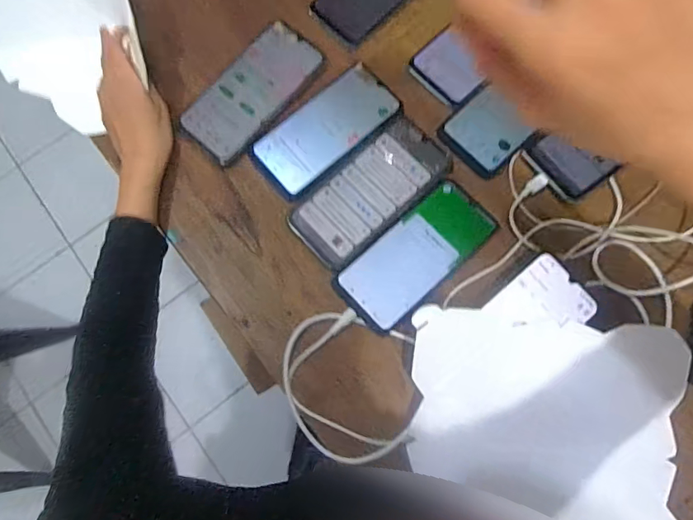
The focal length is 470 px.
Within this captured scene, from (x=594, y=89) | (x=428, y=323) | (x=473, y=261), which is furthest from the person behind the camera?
(x=473, y=261)

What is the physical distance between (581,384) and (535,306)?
0.079 m

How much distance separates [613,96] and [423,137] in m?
0.310

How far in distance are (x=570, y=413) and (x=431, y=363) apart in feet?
0.451

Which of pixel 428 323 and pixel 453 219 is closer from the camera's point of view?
pixel 428 323

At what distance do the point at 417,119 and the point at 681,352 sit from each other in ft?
1.066

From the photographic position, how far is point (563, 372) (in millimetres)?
453

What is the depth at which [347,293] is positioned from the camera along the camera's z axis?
46.5 centimetres

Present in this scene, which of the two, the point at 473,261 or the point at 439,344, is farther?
the point at 473,261

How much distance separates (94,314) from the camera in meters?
0.422

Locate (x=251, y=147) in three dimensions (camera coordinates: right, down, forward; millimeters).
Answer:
(-102, -120, 498)

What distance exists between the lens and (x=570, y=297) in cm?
46.6

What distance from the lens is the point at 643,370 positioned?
449 mm

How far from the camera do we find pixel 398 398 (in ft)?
1.489

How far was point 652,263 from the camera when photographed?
491mm

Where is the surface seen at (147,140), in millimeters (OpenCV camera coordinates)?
(-198, -119, 454)

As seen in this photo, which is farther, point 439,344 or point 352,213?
point 352,213

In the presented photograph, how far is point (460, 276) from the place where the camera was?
0.475 metres

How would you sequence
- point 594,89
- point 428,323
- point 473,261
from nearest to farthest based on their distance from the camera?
point 594,89 < point 428,323 < point 473,261

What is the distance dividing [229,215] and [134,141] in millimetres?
118

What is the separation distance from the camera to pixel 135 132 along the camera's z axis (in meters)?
0.449

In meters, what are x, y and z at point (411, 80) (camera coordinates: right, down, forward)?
(0.068, -0.193, 0.519)

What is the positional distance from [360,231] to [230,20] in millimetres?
295
